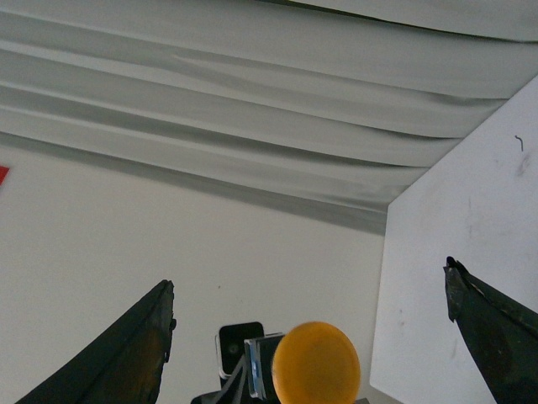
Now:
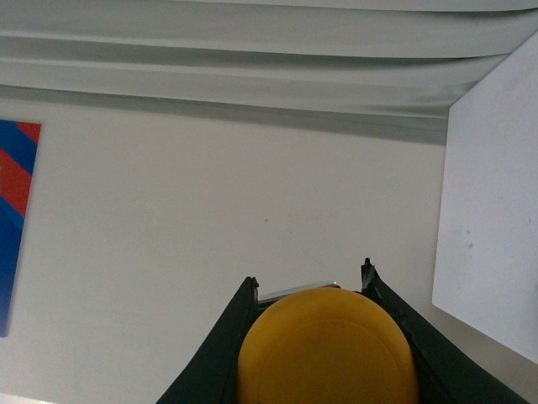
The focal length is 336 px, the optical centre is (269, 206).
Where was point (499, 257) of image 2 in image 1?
[425, 333]
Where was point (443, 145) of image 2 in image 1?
[382, 235]
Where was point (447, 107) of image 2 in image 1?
[386, 204]
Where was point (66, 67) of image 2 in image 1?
[55, 121]
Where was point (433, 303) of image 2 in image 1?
[371, 383]
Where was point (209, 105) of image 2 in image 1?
[181, 175]
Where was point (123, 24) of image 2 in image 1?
[124, 96]
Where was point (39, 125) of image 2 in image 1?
[6, 169]
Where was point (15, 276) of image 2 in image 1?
out of view
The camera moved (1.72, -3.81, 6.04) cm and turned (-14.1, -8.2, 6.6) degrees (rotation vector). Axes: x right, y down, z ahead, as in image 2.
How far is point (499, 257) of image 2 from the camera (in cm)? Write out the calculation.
Same point in image 1: (425, 333)
Lens distortion: small
With the camera's turn undone = (425, 333) rotated by (14.1, 8.2, -6.6) degrees = (487, 230)
Shift in y = 230 − 257 = -27 px
Pixels from centre = 230 − 206 = 24 px
Depth = (focal length × move down − pixels from centre × move ahead) / shift = (336 × (-3.81) − 24 × 6.04) / (-27) = (-1280.16 − 144.96) / (-27) = -1425.12 / (-27) = 52.8 cm
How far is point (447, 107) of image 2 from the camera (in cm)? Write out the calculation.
Same point in image 1: (386, 204)
Lens distortion: small
With the camera's turn undone = (386, 204) rotated by (14.1, 8.2, -6.6) degrees = (443, 98)
Shift in y = 98 − 107 = -9 px, too small to triangulate
Depth ≈ 78.1 cm
